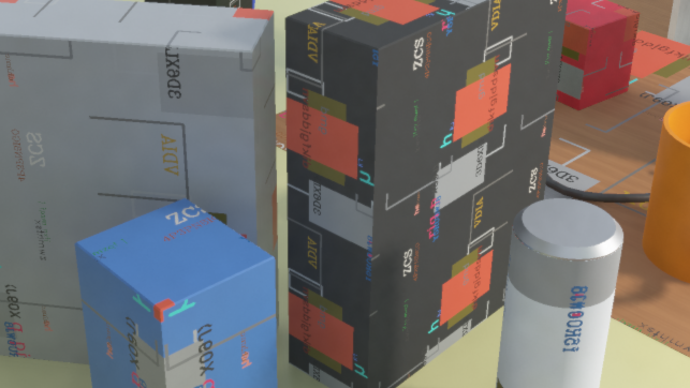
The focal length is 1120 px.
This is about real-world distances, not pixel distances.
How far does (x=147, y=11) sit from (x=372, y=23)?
12.4 centimetres

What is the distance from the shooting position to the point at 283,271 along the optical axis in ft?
2.433

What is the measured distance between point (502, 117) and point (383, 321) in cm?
13.2

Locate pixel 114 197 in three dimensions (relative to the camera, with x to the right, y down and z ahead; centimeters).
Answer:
(-12.3, 0.2, 59.3)

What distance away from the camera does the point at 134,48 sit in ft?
1.792

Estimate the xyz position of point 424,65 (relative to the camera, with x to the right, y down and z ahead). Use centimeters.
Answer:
(3.9, -6.3, 54.8)

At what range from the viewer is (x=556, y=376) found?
1.845 feet

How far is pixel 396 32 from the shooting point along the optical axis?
1.747 feet

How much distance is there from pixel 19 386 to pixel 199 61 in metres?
0.229

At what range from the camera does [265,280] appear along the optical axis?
533 mm

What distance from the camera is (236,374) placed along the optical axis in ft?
1.792

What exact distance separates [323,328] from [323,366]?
2.6 centimetres

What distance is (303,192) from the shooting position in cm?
59.1

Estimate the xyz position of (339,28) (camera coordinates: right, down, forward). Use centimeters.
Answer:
(-0.3, -8.0, 53.6)

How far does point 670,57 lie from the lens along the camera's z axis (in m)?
1.056

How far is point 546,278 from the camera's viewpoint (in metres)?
0.536

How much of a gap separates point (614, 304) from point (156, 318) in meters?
0.335
